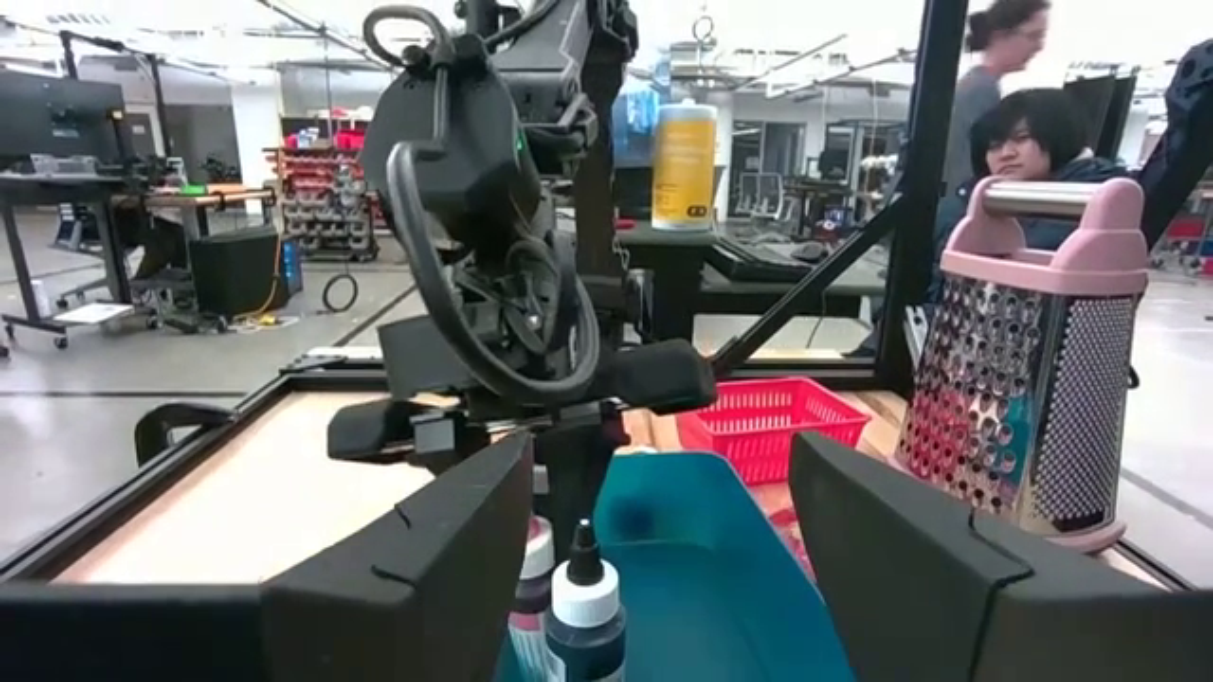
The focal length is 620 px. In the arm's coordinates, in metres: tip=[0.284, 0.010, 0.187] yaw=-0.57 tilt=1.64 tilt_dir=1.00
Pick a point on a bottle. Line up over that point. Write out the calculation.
Bottle: at (582, 618)
Spot straight below the gripper: below the picture
Gap right in the picture ≈ -0.020 m
Gap up in the picture ≈ 0.099 m
Picture right, in the arm's axes = (cos(yaw), sin(yaw)) = (cos(-0.57), sin(-0.57)) = (0.842, -0.540)
Picture up, in the arm's axes = (-sin(yaw), cos(yaw)) = (0.540, 0.842)
Move = gap right × picture right + gap up × picture up = -0.020 × (0.842, -0.540) + 0.099 × (0.540, 0.842) = (0.037, 0.094) m
Target = tip + move = (0.284, 0.010) + (0.037, 0.094) = (0.321, 0.104) m
Distance to move = √(0.037² + 0.094²) = 0.101 m
Lined up already (within 0.02 m)? 0.101 ≥ 0.02, so no
